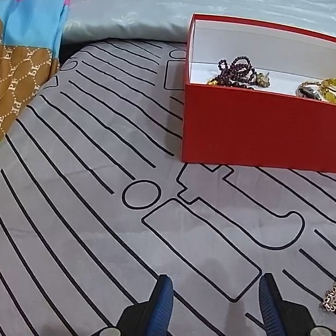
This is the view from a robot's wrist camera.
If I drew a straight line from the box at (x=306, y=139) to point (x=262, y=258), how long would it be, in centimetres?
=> approx 8.9 centimetres
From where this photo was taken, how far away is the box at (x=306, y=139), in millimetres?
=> Somewhere near 179 millimetres.
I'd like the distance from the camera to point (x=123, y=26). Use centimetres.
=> It's roughly 35.2 centimetres from the lens.
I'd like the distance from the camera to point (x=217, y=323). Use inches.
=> Point (x=217, y=323) sits about 5.1 inches away.
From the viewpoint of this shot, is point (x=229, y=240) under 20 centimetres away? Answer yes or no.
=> Yes
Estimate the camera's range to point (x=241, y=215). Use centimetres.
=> About 17.5 centimetres.
